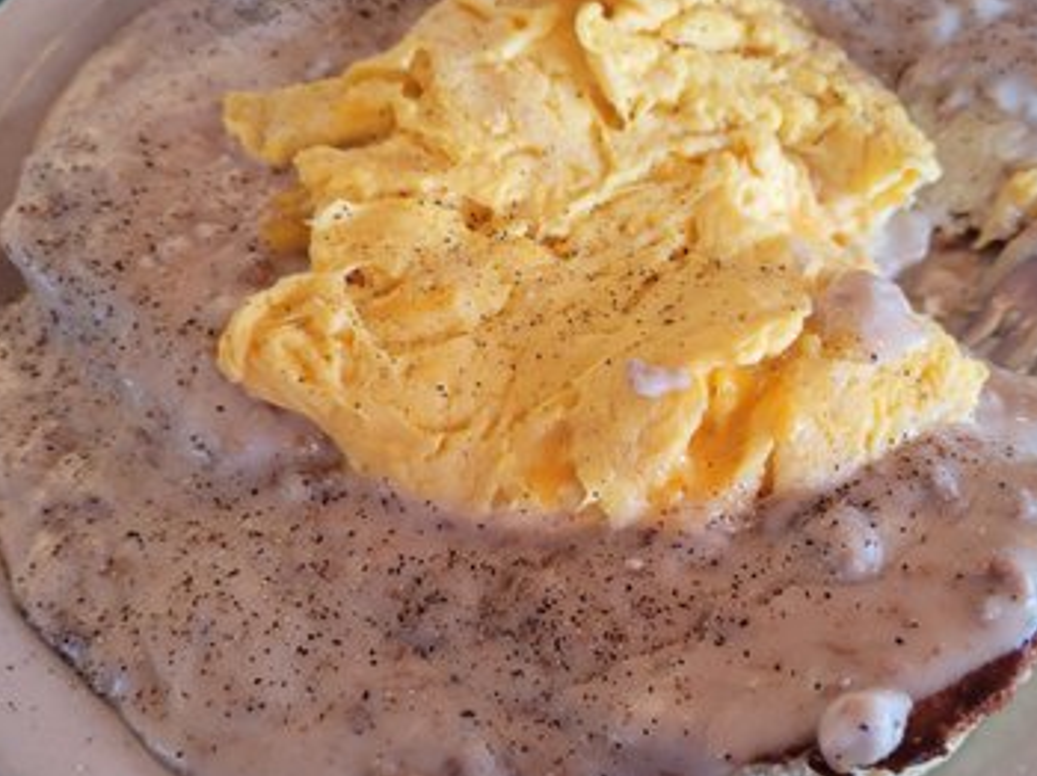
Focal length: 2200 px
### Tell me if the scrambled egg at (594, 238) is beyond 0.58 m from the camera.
no

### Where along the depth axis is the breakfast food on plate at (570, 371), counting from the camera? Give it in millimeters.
approximately 392 mm

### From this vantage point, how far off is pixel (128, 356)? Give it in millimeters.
approximately 407 mm

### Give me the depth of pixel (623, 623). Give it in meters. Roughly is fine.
approximately 0.37 m

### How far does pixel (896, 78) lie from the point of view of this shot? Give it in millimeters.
approximately 463 mm

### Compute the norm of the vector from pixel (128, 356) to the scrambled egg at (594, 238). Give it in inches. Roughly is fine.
approximately 4 in

